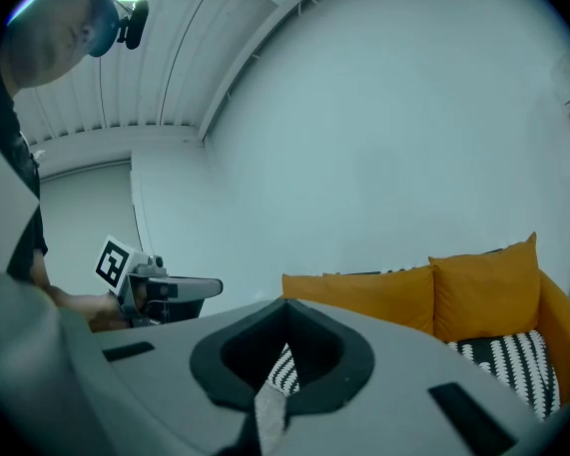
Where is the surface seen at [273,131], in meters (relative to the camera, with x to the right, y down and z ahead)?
(-0.102, -0.807, 1.123)

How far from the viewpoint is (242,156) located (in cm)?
147.6

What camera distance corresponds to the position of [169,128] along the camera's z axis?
1.557 metres

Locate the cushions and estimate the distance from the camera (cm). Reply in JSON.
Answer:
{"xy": [415, 298], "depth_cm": 45.4}

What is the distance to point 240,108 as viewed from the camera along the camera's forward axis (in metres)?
1.354

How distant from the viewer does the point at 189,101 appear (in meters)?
1.357

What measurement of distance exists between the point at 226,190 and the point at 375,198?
5.634ft

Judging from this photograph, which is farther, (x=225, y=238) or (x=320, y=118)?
(x=225, y=238)

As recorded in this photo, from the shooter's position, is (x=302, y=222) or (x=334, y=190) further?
(x=302, y=222)

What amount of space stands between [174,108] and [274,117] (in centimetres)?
148.5

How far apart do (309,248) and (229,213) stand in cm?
125.6

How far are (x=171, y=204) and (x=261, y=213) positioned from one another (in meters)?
1.147

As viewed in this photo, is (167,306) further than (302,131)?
No

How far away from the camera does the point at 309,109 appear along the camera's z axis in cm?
85.6

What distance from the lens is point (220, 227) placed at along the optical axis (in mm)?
1876

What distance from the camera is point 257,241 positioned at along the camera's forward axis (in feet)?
5.231

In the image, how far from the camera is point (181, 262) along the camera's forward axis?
149.6 centimetres

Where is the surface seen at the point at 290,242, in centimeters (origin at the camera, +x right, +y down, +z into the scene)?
(5.0, 12.6, 125.6)
